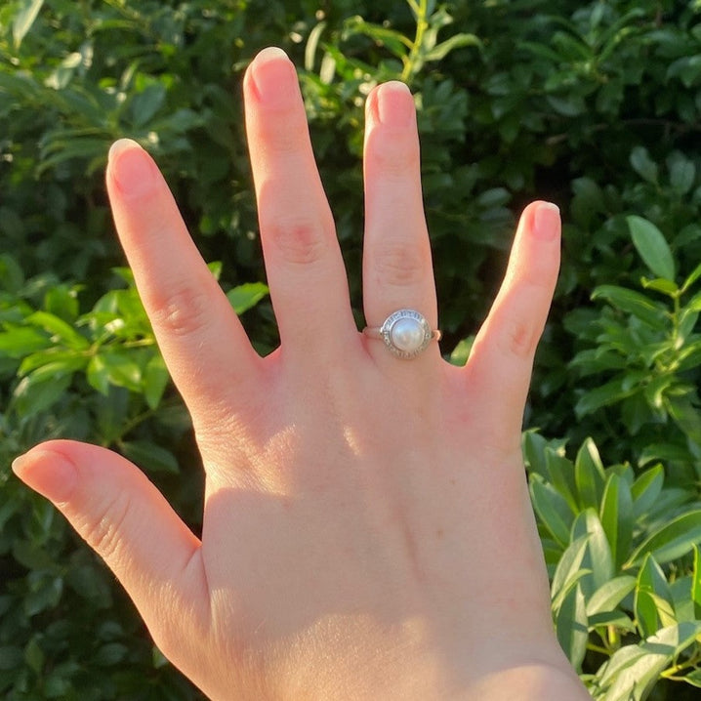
The physical length of the ring near (x=404, y=333) comes to roughly 2.0 centimeters.
The range from the camera to the ring near (x=404, y=333) is 31.7 centimeters.
